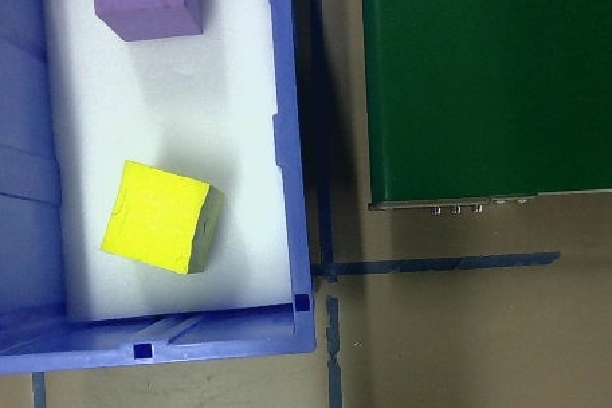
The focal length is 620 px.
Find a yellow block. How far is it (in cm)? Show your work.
Location: (164, 220)
Edge pixels: (150, 265), (176, 174)
Size in pixels = √((176 - 150)² + (265 - 174)²) = 95 px
Real size ≈ 6.2 cm
Depth = focal length · real size / size in pixels = 620 · 6.2 / 95 = 40.5 cm
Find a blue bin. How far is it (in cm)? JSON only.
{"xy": [23, 333], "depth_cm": 40.7}
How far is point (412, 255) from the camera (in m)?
0.495
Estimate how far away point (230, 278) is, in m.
0.462
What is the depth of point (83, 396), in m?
0.506
